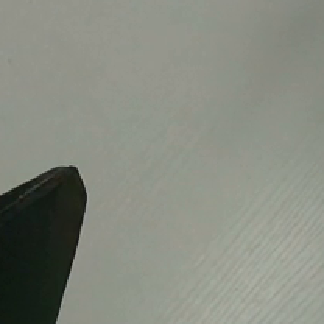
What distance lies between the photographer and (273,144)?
1.136 feet

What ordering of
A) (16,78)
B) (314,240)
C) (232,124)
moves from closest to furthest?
(314,240) → (232,124) → (16,78)

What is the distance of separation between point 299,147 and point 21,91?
19.4 centimetres

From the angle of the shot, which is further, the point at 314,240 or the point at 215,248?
the point at 215,248

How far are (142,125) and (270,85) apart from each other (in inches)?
3.31

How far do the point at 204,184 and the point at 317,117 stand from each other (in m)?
0.08

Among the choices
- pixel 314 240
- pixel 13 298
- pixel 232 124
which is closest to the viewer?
pixel 13 298

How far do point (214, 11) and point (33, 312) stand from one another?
27.1 cm

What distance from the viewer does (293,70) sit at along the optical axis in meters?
0.34

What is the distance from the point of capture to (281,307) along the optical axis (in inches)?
13.40

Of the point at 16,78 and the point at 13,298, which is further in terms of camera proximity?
the point at 16,78

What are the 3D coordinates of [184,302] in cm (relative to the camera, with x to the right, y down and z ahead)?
(1.4, 8.0, 36.5)

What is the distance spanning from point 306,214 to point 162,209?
0.285 feet

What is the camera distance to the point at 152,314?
37.5 centimetres

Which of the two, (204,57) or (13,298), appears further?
(204,57)

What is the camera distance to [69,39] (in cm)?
41.0

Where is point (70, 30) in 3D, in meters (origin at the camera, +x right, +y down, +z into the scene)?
(-0.059, -0.087, 0.410)

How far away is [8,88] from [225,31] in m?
0.16

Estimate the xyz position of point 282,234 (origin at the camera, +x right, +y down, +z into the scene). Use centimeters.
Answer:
(6.7, 4.0, 34.2)

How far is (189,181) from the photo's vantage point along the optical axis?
0.37 m

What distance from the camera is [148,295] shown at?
0.38 metres

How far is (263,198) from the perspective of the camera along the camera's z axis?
0.35m

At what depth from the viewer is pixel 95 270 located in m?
0.39
